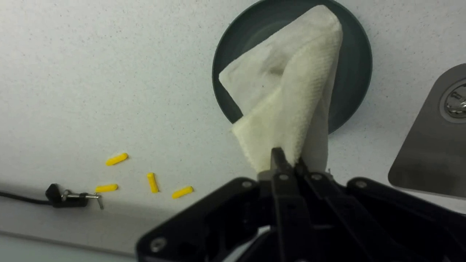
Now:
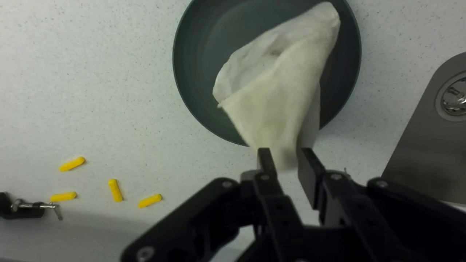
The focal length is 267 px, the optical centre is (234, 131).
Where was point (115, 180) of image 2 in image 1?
[152, 174]
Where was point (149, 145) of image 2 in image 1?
[185, 143]
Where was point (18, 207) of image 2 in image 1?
[66, 197]
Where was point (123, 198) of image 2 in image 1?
[158, 190]
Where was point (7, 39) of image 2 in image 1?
[71, 52]
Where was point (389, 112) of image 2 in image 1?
[396, 115]
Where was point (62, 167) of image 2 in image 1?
[107, 162]
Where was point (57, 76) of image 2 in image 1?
[110, 83]
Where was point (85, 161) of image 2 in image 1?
[128, 157]
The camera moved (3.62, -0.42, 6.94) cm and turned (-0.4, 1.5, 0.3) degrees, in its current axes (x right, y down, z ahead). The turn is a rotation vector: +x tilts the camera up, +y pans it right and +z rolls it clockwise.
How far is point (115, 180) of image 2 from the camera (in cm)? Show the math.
Same point in image 1: (152, 174)
Lens distortion: small
Without the rotation = (152, 174) rotated by (0.4, -1.5, -0.3) degrees = (145, 173)
Parallax in x = 145 - 115 = 30 px
Pixels from centre = 145 - 234 = -89 px
Depth = (focal length * move right - pixels from centre * move ahead) / parallax = (267 * 3.62 - (-89) * 6.94) / 30 = (966.54 - (-617.66)) / 30 = 1584.2 / 30 = 52.8 cm
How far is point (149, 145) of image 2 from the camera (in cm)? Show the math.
Same point in image 1: (185, 143)
Lens distortion: small
Without the rotation = (185, 143) rotated by (0.4, -1.5, -0.3) degrees = (178, 141)
Parallax in x = 178 - 149 = 29 px
Pixels from centre = 178 - 234 = -56 px
Depth = (focal length * move right - pixels from centre * move ahead) / parallax = (267 * 3.62 - (-56) * 6.94) / 29 = (966.54 - (-388.64)) / 29 = 1355.18 / 29 = 46.7 cm
